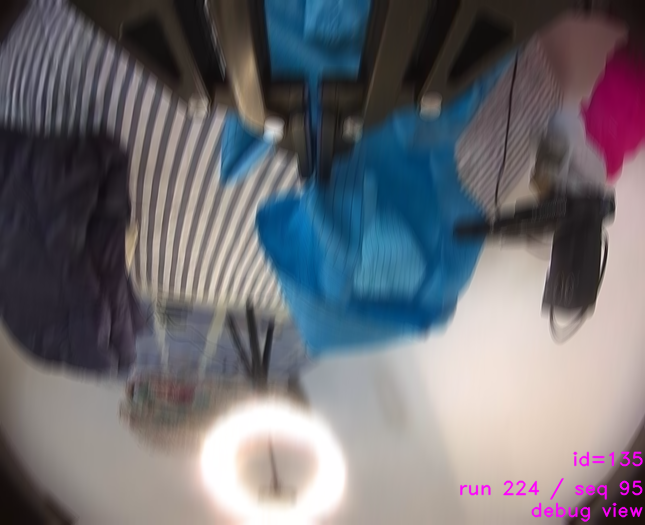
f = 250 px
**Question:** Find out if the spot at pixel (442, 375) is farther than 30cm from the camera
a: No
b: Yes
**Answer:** b: Yes

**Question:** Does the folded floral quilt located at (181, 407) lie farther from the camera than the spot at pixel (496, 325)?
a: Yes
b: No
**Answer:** a: Yes

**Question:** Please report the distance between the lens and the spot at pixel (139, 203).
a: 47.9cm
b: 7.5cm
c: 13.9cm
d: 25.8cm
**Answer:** d: 25.8cm

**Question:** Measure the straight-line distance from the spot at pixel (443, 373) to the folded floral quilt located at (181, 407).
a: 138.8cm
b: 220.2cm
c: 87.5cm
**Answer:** c: 87.5cm

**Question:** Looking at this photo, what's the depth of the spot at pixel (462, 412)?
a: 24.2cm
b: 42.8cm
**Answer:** b: 42.8cm

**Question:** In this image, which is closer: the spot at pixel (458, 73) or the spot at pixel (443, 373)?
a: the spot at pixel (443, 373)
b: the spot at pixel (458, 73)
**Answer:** b: the spot at pixel (458, 73)

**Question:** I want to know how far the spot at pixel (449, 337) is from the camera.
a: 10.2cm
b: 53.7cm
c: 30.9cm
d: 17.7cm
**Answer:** b: 53.7cm

